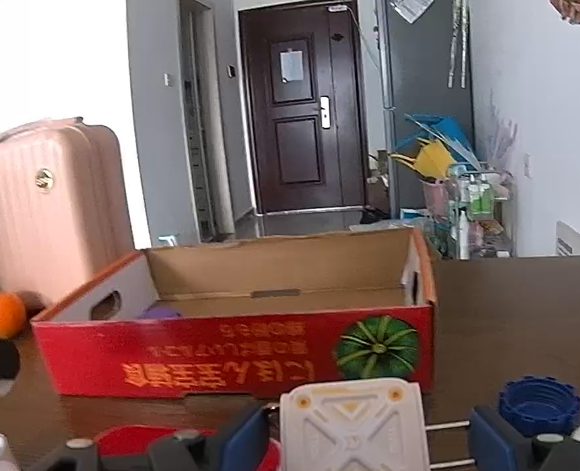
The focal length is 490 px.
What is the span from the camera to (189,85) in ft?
12.332

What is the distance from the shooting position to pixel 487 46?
2.234 m

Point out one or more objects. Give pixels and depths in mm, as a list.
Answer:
- blue cap (540, 406): 258 mm
- box (236, 349): 338 mm

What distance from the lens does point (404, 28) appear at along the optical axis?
109.42 inches

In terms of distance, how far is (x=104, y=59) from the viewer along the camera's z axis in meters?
2.680

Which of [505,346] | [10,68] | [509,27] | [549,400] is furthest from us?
[10,68]

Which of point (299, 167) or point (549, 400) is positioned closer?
point (549, 400)

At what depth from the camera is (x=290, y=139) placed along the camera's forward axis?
482.0 centimetres

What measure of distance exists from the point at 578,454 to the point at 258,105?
4931 mm

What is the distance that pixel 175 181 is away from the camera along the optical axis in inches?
132.69

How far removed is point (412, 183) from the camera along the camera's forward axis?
2.981 m

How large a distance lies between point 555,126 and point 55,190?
1.409 meters

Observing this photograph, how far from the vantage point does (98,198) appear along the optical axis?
601 mm

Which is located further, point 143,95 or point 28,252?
point 143,95

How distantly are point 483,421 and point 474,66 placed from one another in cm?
291.0

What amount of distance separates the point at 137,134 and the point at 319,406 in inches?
115.92

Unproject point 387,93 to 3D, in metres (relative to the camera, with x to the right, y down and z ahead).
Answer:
(0.580, -0.896, 2.939)

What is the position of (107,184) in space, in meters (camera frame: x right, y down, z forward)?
(-0.244, -0.072, 0.623)
